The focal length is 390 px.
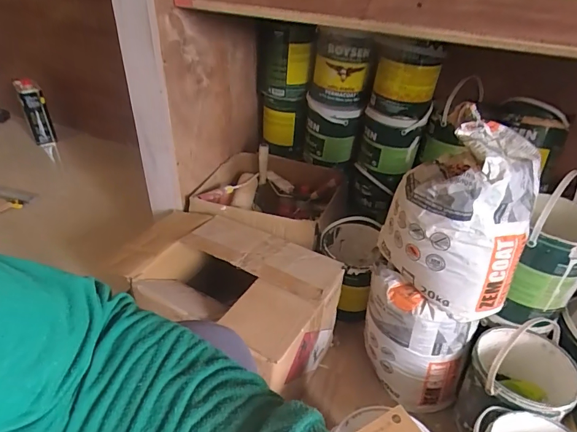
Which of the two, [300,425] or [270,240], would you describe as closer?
[300,425]

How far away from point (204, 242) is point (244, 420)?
0.642m

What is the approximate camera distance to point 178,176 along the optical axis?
0.990 m

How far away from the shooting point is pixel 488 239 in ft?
1.958

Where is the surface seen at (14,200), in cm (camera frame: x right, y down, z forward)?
(-100.0, -5.7, 141.6)

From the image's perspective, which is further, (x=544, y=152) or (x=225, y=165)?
(x=225, y=165)

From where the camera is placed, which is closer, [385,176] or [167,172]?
[167,172]

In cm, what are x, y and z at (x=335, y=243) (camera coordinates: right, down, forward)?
(12.7, 7.4, 105.1)

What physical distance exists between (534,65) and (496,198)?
59.2 cm

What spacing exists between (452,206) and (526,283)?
26.1 centimetres

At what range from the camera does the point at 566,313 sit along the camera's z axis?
2.511 ft

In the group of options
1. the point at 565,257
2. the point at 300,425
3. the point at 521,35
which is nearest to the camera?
the point at 300,425

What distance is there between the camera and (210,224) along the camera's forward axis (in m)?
0.927

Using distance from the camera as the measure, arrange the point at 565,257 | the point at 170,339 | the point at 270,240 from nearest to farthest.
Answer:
the point at 170,339
the point at 565,257
the point at 270,240

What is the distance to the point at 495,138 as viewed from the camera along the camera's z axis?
2.074ft

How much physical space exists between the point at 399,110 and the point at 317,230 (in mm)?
373

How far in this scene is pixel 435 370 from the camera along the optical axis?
76.5cm

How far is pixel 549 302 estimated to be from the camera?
71.9cm

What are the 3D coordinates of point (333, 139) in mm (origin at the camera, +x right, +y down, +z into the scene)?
(129, -221, 1121)

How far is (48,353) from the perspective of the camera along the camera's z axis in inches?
9.45

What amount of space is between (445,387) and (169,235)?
0.681 m

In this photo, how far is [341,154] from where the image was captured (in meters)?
1.157

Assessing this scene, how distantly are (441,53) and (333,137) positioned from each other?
351 mm
